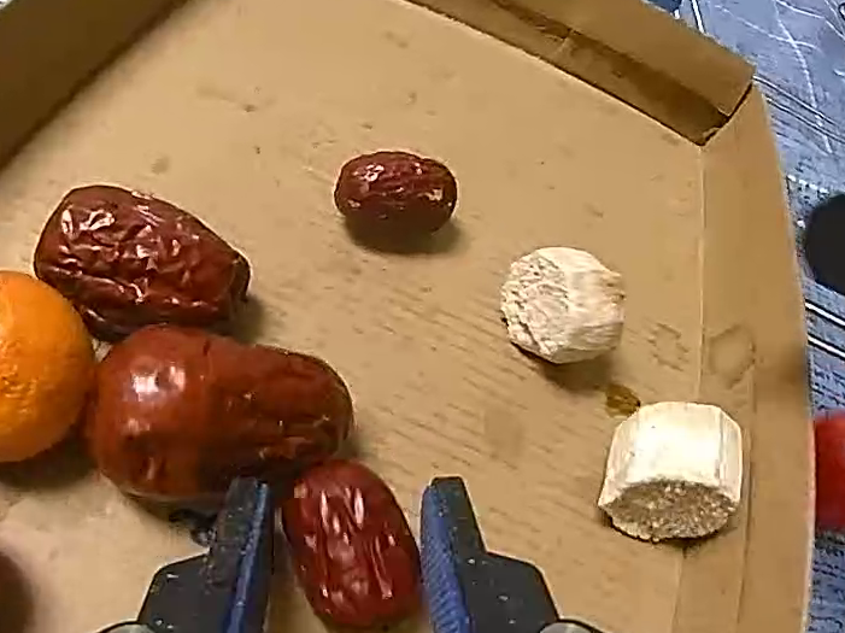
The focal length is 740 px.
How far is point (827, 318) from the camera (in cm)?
22.3
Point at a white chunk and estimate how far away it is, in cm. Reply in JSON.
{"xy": [670, 470], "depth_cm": 13.7}
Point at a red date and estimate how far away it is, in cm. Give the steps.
Position in the image: (352, 546)
Endpoints: (294, 576), (406, 520)
Size in pixels = sqrt((406 - 294)**2 + (576 - 520)**2) = 125 px
True size ~ 2.2 cm
Depth = focal length * true size / size in pixels = 740 * 2.2 / 125 = 13.0 cm
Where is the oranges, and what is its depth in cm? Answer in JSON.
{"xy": [0, 363], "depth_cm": 11.3}
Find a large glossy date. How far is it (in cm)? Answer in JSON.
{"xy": [222, 411], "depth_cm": 11.9}
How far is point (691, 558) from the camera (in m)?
0.153
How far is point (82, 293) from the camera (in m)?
0.138
